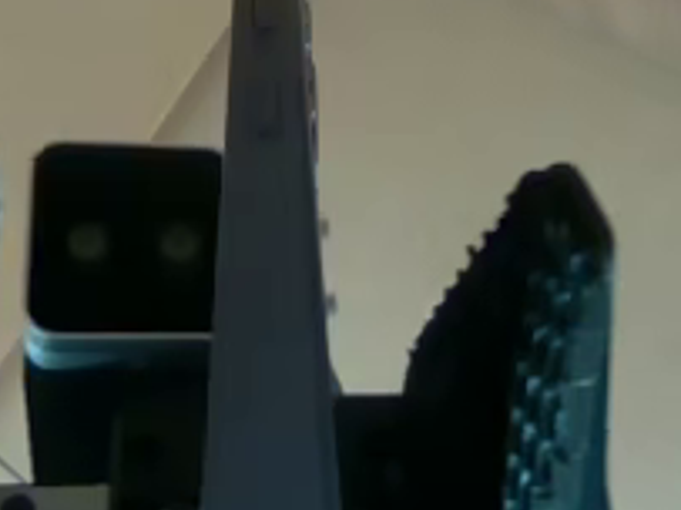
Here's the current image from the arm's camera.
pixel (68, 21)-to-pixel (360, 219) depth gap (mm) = 329
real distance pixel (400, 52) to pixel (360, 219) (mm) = 169
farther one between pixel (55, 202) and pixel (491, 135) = pixel (491, 135)
